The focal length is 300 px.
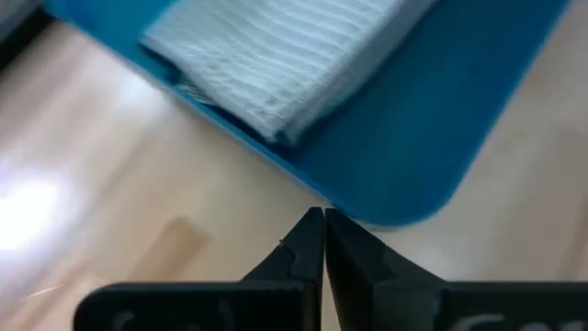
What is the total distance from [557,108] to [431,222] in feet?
0.282

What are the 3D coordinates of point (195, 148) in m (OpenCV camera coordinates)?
(-0.059, -0.012, 0.172)

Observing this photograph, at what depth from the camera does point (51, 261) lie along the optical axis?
0.166m

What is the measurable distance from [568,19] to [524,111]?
0.204 ft

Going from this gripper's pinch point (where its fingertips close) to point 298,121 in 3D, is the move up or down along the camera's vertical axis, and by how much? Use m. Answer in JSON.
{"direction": "up", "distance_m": 0.040}

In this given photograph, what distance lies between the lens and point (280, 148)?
0.522 ft

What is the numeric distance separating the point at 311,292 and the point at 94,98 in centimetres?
22.2

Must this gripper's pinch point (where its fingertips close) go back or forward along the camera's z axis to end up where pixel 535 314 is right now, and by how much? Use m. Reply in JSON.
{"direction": "back", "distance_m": 0.074}

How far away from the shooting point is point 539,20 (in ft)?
0.523

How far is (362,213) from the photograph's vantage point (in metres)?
0.141

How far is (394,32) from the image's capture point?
15.5 centimetres

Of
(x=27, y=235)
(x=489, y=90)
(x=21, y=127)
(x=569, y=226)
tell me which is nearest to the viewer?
(x=569, y=226)

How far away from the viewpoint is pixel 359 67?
0.150 meters

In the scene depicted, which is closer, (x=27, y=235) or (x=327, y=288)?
(x=327, y=288)

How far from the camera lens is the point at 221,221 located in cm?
15.6

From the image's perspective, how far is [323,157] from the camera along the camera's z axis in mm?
155

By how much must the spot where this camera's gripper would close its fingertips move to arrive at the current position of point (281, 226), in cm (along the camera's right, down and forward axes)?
(-1.8, 1.0, 4.0)

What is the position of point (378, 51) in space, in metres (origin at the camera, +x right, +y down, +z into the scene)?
(0.043, -0.061, 0.155)

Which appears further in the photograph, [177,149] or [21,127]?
[21,127]

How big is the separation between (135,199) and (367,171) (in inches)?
5.10

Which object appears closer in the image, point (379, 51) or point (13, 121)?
point (379, 51)

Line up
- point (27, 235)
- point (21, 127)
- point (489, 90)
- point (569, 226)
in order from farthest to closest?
point (21, 127) > point (27, 235) > point (489, 90) > point (569, 226)

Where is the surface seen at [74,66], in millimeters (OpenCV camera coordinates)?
(-159, -73, 211)

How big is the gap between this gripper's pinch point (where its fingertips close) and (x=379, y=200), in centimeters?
4.5

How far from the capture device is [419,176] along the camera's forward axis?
143 millimetres

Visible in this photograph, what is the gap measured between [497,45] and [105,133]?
0.773ft

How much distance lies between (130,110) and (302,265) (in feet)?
0.573
